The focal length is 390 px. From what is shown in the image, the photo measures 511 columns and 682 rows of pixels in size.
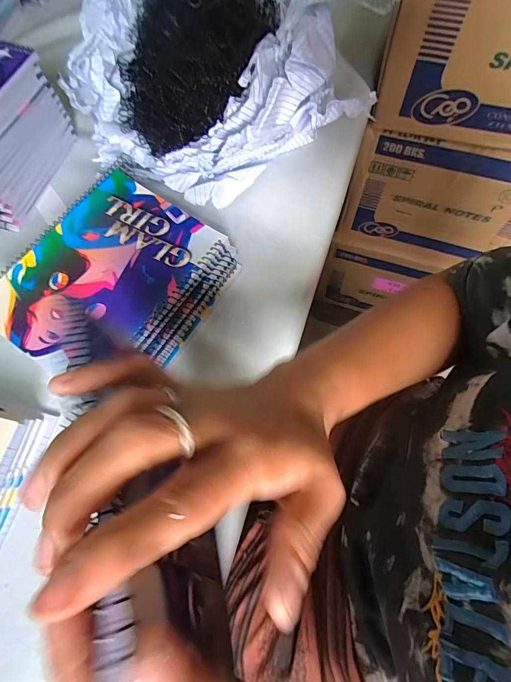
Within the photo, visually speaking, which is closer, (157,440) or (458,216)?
(157,440)

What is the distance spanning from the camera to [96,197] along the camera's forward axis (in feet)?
1.275

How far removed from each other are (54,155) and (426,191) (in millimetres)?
571

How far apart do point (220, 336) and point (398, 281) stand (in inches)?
25.09

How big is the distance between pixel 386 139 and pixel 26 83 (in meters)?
0.481

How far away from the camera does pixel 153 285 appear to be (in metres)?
0.357

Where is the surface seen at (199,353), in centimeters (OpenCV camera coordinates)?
(-5.6, 1.1, 38.3)

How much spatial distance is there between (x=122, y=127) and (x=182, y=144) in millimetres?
78

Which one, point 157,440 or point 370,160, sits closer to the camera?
point 157,440

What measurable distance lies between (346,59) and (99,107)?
0.333 m

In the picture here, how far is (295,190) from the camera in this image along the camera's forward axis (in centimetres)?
45.8

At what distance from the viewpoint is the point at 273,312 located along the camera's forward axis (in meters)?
0.406

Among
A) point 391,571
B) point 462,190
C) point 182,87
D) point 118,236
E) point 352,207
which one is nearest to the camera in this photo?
point 391,571

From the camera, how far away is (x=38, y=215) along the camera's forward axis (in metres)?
0.472

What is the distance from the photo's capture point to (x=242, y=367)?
37.8cm

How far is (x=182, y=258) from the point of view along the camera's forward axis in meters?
0.367

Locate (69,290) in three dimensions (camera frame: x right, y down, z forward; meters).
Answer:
(-0.172, -0.047, 0.356)

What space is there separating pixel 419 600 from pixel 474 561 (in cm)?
6.1

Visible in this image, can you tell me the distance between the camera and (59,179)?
0.491 meters

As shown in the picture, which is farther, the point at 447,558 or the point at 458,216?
the point at 458,216

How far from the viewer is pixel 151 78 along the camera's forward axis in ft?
1.409

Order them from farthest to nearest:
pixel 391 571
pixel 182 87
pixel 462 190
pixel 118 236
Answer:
pixel 462 190, pixel 182 87, pixel 118 236, pixel 391 571

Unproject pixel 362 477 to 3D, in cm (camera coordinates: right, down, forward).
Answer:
(11.4, 14.5, 41.8)
